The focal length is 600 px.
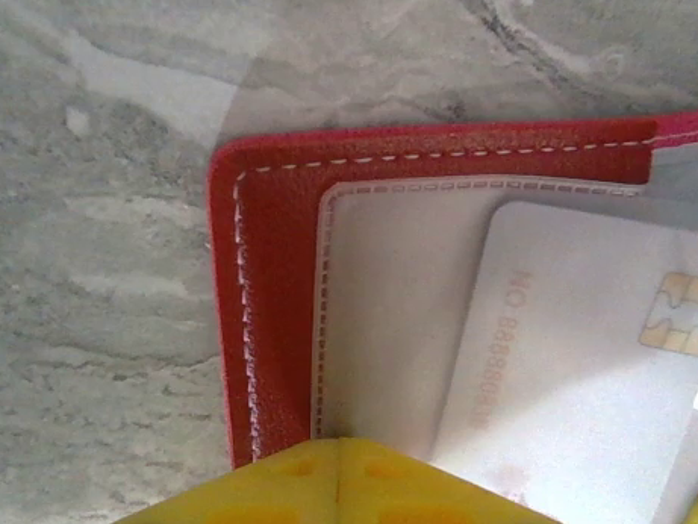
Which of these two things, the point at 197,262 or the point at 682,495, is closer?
the point at 197,262

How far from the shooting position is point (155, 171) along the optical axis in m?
0.066

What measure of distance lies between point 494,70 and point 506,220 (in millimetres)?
19

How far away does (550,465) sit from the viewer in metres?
0.095

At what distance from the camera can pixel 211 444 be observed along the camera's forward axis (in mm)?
89

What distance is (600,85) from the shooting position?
8.1 cm

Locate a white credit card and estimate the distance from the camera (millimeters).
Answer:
(579, 385), 90 millimeters

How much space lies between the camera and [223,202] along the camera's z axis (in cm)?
7.0

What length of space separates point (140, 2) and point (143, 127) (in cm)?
1.3

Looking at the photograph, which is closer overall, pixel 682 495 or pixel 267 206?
pixel 267 206

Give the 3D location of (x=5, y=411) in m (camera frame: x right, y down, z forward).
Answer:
(-0.044, 0.019, 0.075)

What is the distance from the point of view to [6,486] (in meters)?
0.081

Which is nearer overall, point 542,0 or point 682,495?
point 542,0

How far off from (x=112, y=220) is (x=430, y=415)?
5.3 centimetres

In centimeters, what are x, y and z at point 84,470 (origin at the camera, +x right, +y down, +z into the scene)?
(-3.8, 3.0, 8.4)

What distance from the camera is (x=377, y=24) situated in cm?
6.6

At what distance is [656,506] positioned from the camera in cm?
10.0

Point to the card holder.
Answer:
[274,294]

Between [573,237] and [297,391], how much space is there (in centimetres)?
4.4
